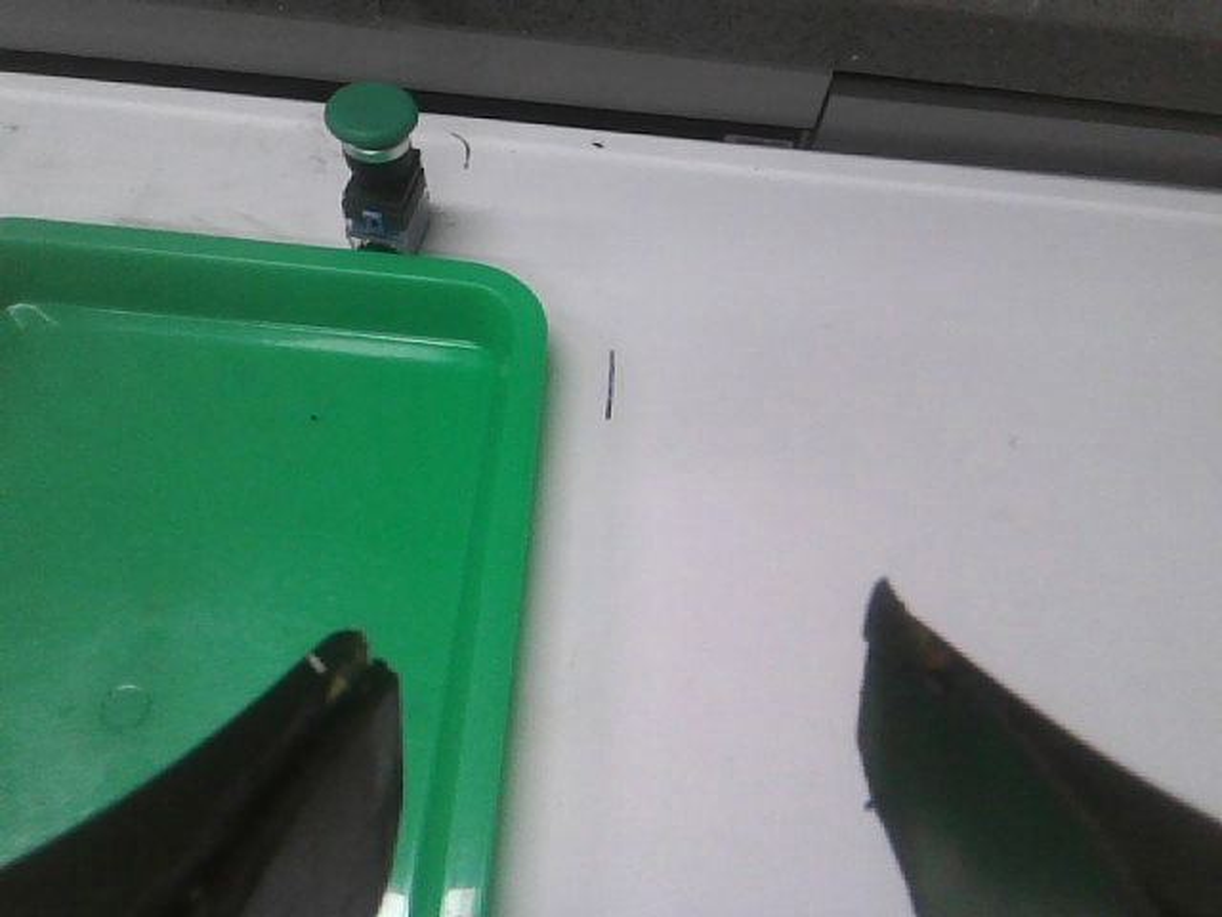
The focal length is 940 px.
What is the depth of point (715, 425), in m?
0.412
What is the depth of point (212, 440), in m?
0.382
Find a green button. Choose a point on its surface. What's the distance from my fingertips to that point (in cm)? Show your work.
Where the fingertips would meet: pixel (629, 694), depth ≈ 11.7 cm
Green button: pixel (371, 115), depth ≈ 38.7 cm
Forward = object depth − fingertip depth = 38.7 − 11.7 = 27.0 cm
Right of the fingertips ≈ -9.9 cm
Down from the fingertips ≈ -16.3 cm
Straight-line distance = √(forward² + right² + down²) = √(27.0² + (-9.9)² + (-16.3)²) = 33.1 cm
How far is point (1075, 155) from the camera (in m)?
0.514
